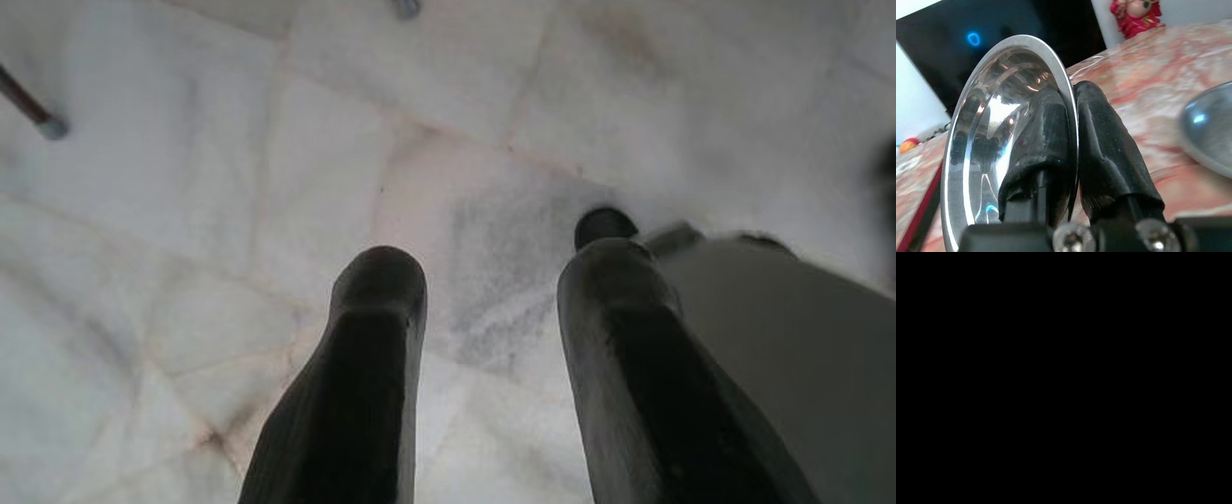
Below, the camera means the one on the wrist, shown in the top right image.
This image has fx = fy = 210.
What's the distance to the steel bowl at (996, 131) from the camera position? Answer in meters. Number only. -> 0.180
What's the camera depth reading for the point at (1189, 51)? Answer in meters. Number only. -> 0.532
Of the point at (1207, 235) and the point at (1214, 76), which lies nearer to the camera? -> point at (1207, 235)
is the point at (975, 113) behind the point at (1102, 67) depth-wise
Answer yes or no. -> no
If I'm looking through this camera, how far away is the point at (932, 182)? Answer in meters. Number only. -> 0.488
